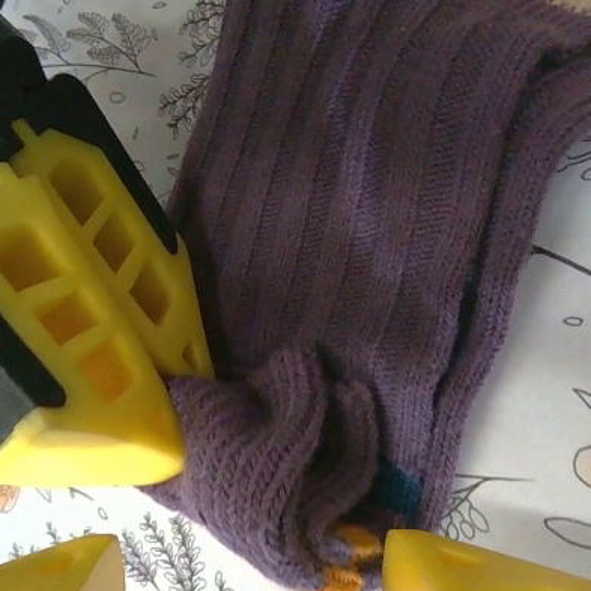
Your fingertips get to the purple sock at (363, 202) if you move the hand 2.2 cm right, 4.7 cm up and 4.6 cm forward.
